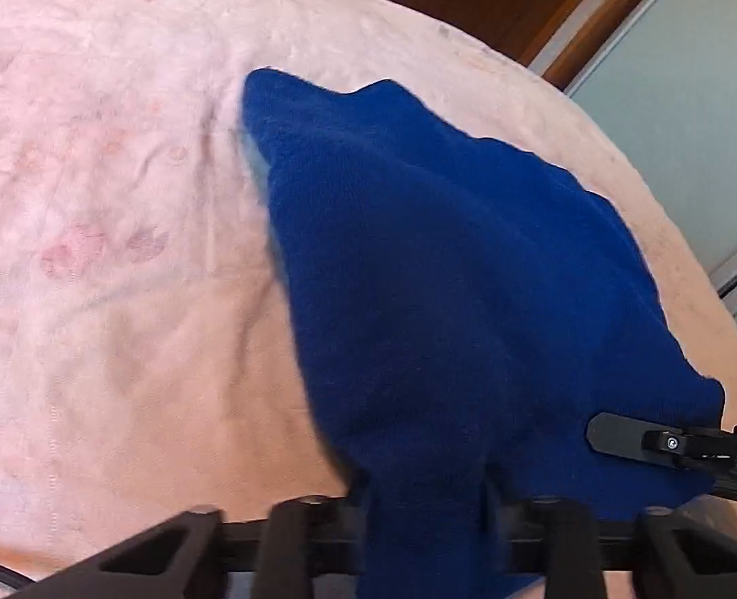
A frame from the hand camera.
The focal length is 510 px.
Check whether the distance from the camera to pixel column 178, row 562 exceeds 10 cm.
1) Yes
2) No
2
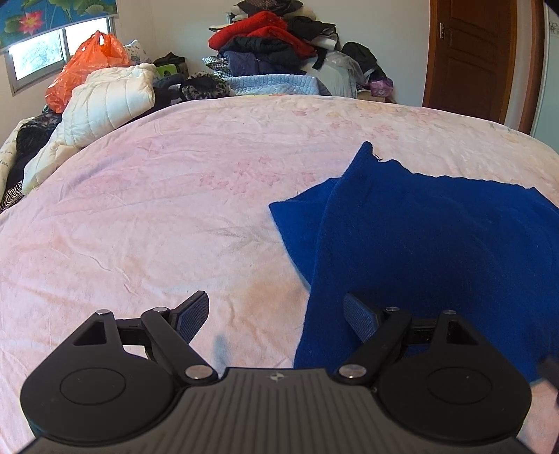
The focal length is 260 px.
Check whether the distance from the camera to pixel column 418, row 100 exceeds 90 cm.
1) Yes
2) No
1
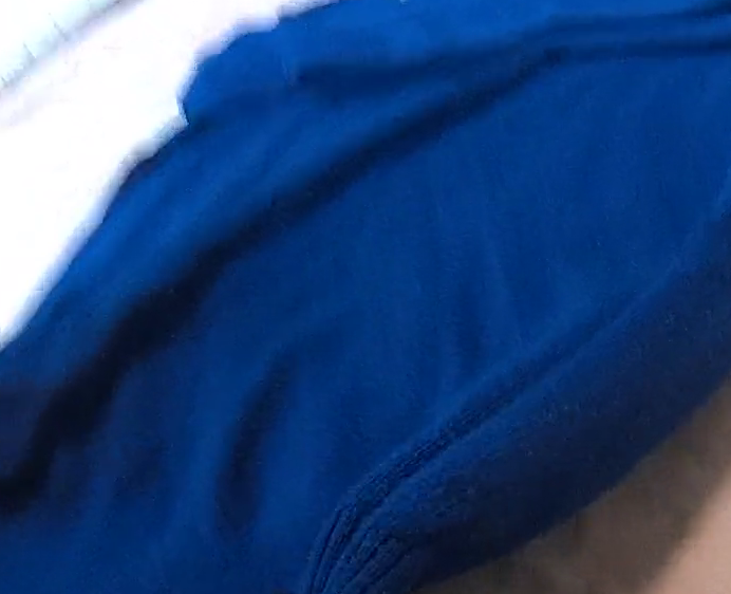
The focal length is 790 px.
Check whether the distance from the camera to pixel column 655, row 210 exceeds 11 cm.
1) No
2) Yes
2
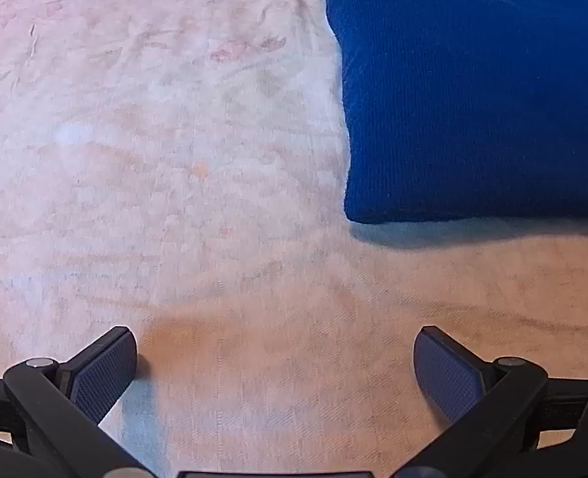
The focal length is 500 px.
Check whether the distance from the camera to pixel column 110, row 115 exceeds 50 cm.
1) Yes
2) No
2
